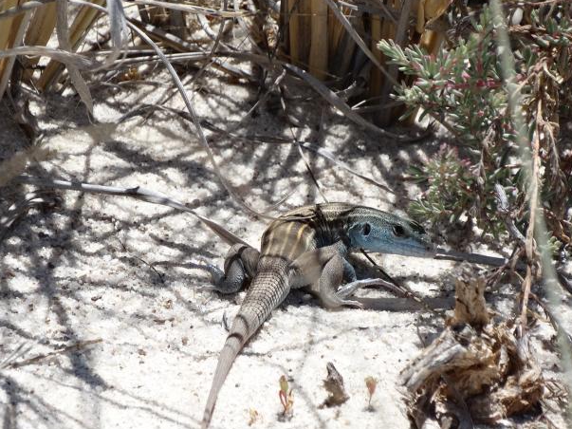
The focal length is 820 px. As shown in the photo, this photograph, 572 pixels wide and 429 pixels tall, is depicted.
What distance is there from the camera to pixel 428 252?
3668 millimetres

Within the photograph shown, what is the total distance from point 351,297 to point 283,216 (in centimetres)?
57

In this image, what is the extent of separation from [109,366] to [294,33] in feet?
7.16

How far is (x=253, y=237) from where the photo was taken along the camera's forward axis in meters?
3.86

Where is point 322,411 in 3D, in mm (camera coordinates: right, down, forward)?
(118, 643, 2672)

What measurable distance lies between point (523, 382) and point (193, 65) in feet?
8.20

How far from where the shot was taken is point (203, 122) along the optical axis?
167 inches

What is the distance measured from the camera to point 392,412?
2.69 m

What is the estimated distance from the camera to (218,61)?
14.4 feet

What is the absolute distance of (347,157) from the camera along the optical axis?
13.9ft

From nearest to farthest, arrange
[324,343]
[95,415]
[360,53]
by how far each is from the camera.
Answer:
[95,415]
[324,343]
[360,53]

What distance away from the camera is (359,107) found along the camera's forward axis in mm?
4361

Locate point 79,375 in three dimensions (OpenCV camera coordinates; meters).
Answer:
(-0.68, 0.53, 2.69)

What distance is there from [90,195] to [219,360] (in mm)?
1266

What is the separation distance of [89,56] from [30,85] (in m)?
0.38

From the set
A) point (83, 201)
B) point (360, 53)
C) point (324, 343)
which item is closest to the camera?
point (324, 343)

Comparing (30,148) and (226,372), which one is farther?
(30,148)

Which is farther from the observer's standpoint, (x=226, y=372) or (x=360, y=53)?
(x=360, y=53)

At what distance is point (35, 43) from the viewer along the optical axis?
3652mm

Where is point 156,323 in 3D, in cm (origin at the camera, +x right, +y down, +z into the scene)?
(-48, 41, 306)

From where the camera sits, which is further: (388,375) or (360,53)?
(360,53)

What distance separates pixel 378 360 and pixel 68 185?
1.35 meters

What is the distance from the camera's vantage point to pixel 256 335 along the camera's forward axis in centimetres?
314
